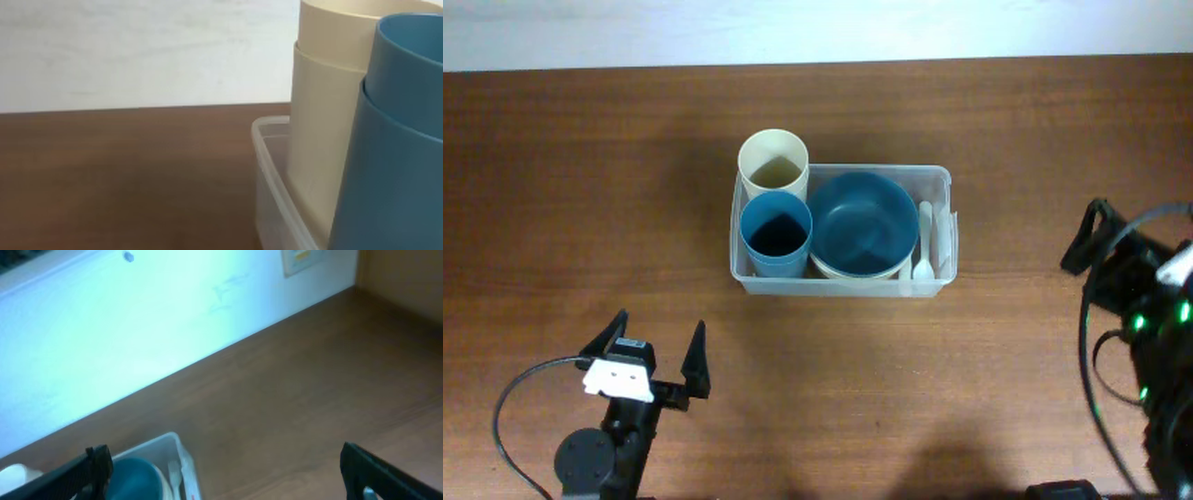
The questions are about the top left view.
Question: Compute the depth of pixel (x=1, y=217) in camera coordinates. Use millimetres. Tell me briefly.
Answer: Along the camera's viewing axis, pixel (x=1, y=217) is 397 mm out.

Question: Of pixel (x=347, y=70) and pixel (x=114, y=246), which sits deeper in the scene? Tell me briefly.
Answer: Measured from the camera, the farther of pixel (x=347, y=70) and pixel (x=114, y=246) is pixel (x=114, y=246).

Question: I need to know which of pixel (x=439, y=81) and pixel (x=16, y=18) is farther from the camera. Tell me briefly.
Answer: Of pixel (x=439, y=81) and pixel (x=16, y=18), the one with the larger depth is pixel (x=16, y=18).

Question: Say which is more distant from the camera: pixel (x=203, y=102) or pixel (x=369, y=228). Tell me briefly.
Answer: Of pixel (x=203, y=102) and pixel (x=369, y=228), the more distant from the viewpoint is pixel (x=203, y=102).

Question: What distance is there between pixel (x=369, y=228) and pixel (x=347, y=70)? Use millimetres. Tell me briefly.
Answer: Pixel (x=369, y=228) and pixel (x=347, y=70) are 93 mm apart.

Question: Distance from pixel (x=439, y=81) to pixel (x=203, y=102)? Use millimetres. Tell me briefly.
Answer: Pixel (x=439, y=81) lies at a distance from pixel (x=203, y=102) of about 488 mm.

